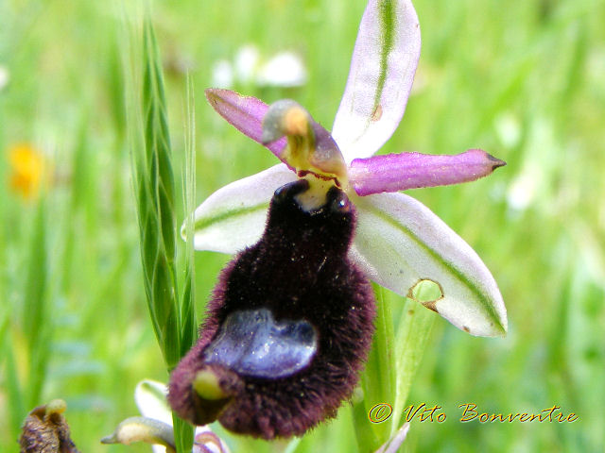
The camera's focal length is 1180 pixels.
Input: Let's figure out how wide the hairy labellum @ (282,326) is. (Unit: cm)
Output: Probably around 1.1 cm.
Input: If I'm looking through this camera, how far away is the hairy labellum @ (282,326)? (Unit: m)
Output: Estimated at 0.081 m.
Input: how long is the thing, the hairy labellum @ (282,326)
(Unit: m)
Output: 0.018 m or so.
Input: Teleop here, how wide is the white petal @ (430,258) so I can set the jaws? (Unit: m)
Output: About 0.006 m, judging by the image.
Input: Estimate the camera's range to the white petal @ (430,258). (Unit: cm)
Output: I'd estimate 8.8 cm.
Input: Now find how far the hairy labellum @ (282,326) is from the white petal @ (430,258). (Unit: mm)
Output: Roughly 14 mm in a straight line.
